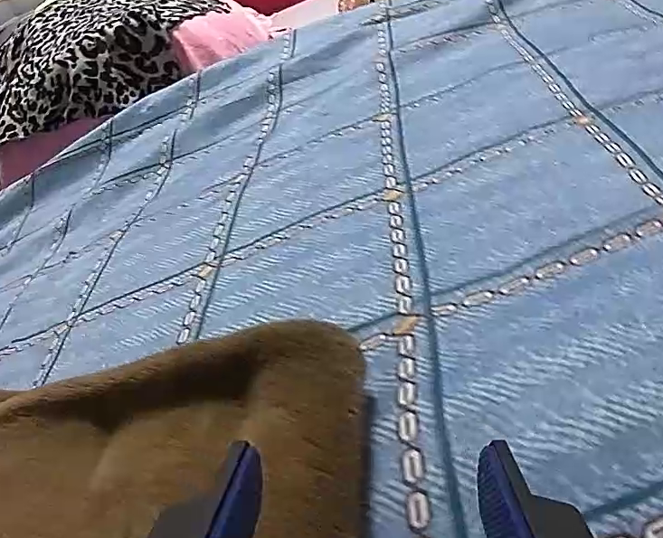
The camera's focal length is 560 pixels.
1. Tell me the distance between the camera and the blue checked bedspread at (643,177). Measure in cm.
Around 24.6 cm
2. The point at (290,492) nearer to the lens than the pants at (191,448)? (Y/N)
Y
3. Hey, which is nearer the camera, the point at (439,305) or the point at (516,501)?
The point at (516,501)
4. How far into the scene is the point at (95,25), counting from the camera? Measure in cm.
Around 110.6 cm
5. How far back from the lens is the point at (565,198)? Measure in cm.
Around 26.3 cm
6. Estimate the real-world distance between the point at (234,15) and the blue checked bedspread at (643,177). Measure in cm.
Around 149.6 cm
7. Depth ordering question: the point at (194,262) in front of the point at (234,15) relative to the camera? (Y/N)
Y
